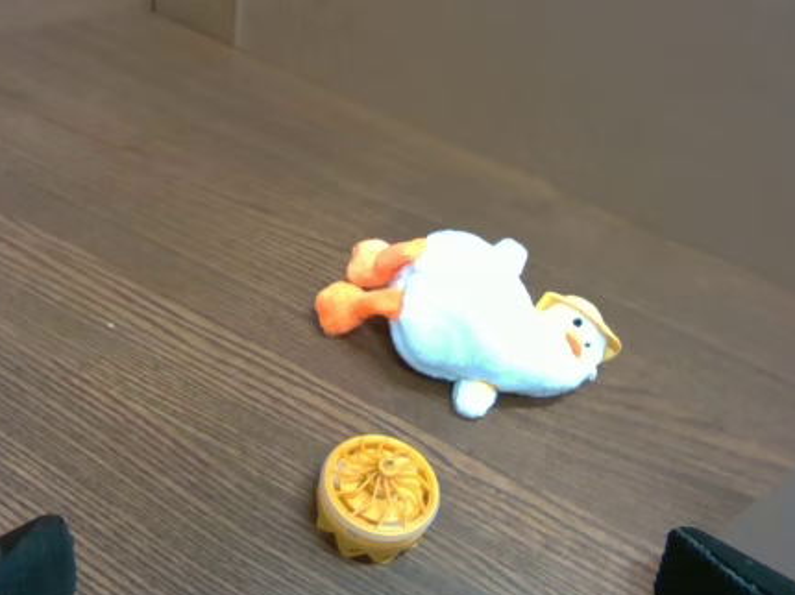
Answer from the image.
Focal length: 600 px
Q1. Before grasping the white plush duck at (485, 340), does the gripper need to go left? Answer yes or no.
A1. no

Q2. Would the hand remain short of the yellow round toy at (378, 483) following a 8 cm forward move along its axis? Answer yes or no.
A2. yes

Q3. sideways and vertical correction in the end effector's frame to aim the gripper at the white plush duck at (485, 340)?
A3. right: 5.9 cm, down: 6.6 cm

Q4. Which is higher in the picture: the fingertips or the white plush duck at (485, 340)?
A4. the white plush duck at (485, 340)

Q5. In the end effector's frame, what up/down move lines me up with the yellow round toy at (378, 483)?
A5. down: 9.3 cm

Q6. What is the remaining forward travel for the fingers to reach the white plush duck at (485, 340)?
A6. 20.5 cm

